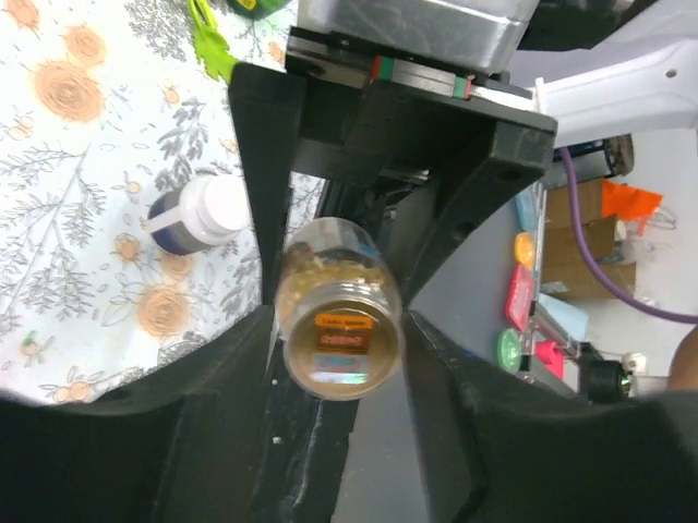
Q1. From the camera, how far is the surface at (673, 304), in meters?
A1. The depth is 1.987 m.

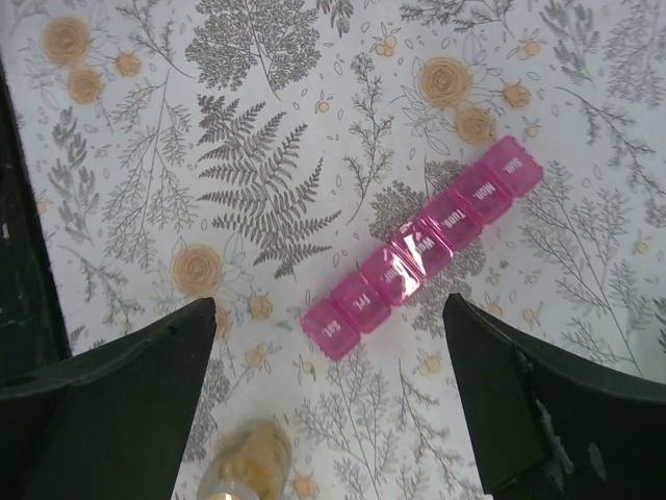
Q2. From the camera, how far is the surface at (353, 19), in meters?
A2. The depth is 0.314 m.

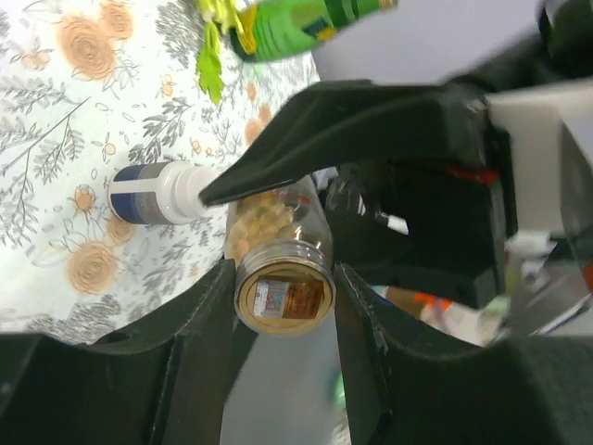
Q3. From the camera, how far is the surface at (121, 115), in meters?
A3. The depth is 0.306 m.

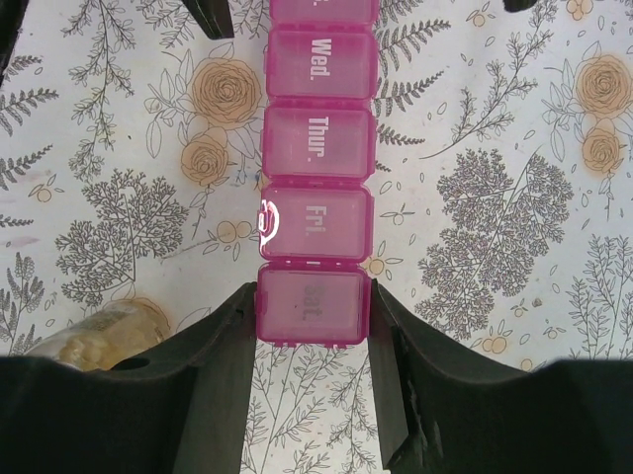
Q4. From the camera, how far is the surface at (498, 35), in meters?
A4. The depth is 0.236 m.

